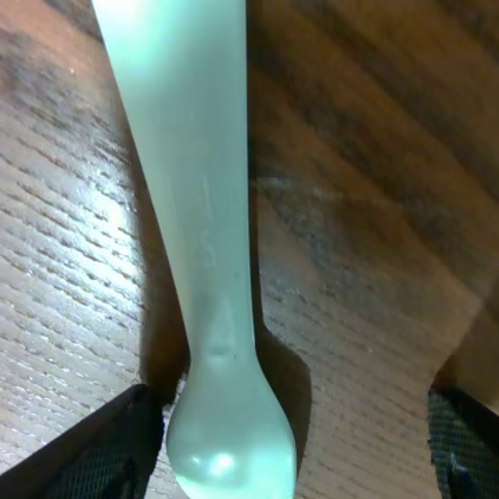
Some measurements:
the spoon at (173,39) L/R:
Left
